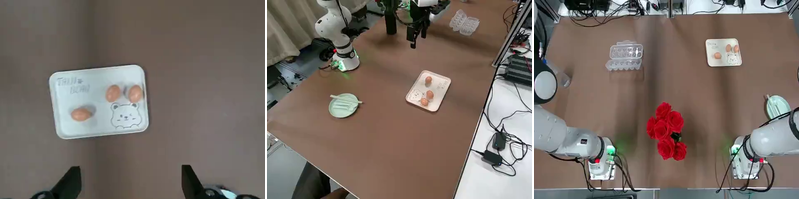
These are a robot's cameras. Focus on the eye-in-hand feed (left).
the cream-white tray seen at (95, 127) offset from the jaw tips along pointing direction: 0.415 metres.
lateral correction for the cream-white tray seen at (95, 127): Left.
